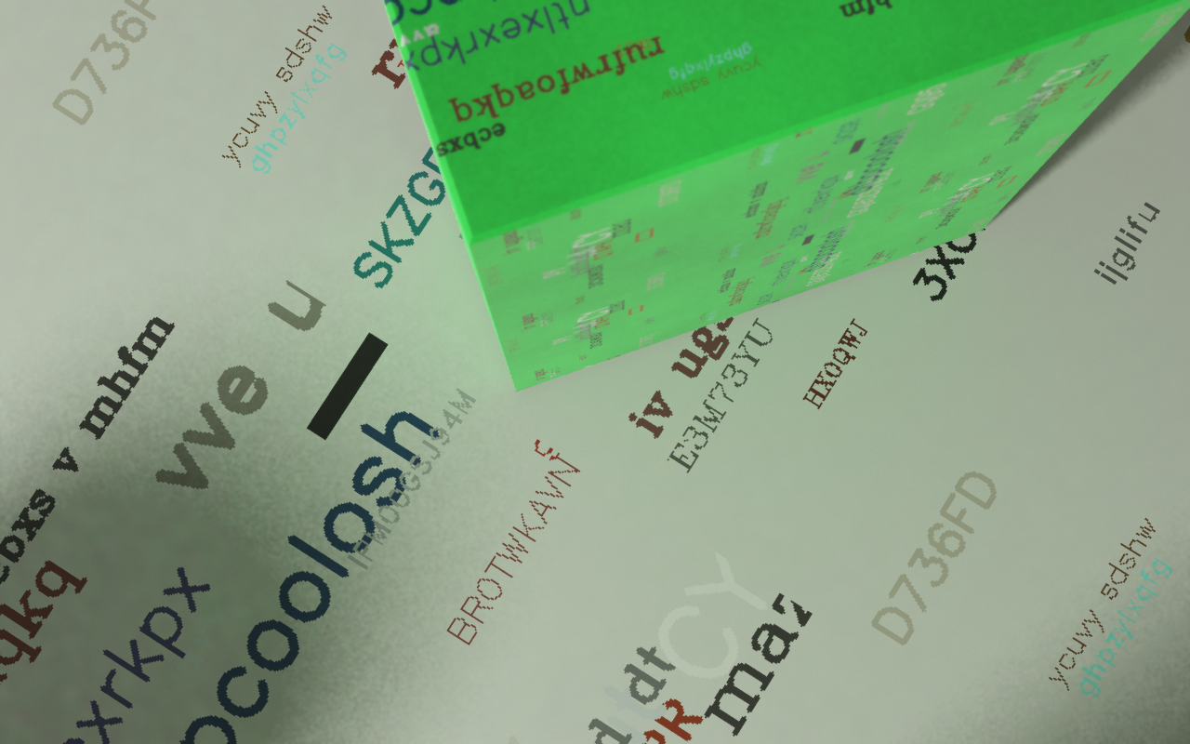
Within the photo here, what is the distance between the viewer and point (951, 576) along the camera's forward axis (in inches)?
15.79

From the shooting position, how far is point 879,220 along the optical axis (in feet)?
1.150

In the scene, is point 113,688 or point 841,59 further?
point 113,688

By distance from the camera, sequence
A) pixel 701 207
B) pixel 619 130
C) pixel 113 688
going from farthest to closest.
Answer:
pixel 113 688 > pixel 701 207 > pixel 619 130

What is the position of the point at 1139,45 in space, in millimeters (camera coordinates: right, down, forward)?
(71, -42, 278)

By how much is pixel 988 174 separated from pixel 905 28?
89 mm

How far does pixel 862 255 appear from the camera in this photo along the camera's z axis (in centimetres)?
38.5

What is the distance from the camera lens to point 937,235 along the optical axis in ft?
1.293

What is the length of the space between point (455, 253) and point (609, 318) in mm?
64

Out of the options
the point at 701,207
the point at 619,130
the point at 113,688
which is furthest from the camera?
the point at 113,688

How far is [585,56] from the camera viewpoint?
0.258 meters

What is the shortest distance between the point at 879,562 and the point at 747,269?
0.077m

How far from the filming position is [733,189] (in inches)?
10.98

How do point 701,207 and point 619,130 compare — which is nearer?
point 619,130

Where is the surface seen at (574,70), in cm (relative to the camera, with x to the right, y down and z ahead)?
(-0.3, -3.6, 25.7)

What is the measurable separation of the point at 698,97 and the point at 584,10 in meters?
0.017

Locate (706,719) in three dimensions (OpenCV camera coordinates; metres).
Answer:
(0.021, 0.065, 0.398)

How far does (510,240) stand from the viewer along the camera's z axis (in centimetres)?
26.1

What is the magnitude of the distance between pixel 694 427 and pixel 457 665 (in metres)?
0.063

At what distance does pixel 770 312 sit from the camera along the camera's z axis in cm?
40.7

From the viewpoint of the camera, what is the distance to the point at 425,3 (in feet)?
0.848

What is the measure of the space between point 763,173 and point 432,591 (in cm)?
15.1

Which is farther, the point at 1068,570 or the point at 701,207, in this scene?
the point at 1068,570
